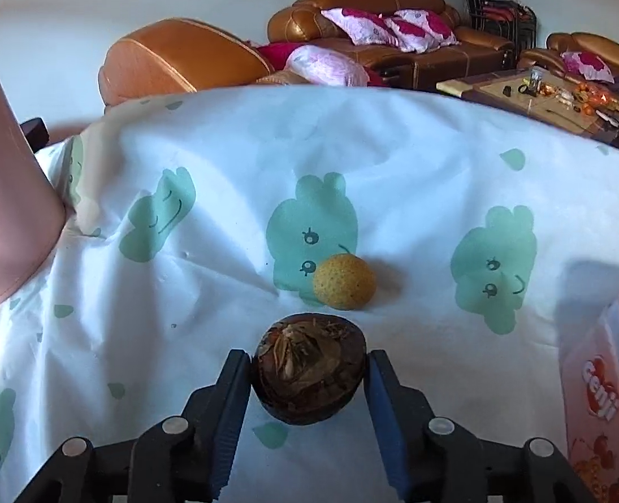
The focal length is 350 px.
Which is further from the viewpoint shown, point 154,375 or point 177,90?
point 177,90

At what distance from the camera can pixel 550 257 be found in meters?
0.14

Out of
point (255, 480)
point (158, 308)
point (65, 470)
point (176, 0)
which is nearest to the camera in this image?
point (65, 470)

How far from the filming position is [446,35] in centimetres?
228.1

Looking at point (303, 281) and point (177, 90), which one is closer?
point (303, 281)

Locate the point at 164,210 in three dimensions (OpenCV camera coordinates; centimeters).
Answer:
(-8.6, -2.5, 19.3)

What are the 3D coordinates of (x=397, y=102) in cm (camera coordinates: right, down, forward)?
(4.7, -8.0, 17.1)

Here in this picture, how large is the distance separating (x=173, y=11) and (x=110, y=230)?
220.3 centimetres

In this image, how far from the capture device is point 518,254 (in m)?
0.15

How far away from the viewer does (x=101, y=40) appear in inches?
58.77

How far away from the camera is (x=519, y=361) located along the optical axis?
0.13 metres

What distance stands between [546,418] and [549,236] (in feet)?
0.28

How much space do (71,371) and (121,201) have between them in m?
0.12

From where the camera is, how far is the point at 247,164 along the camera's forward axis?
178 millimetres

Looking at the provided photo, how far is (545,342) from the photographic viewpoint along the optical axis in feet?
0.43

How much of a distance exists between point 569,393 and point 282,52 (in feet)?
4.35

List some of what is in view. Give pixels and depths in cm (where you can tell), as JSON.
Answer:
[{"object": "small yellow fruit", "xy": [345, 281], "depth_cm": 14.8}, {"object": "dark brown mangosteen", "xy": [310, 372], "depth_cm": 10.3}, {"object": "tablecloth", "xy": [414, 163], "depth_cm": 16.1}, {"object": "pink fruit tin", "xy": [600, 406]}]

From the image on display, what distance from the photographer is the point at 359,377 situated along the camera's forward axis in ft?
0.35
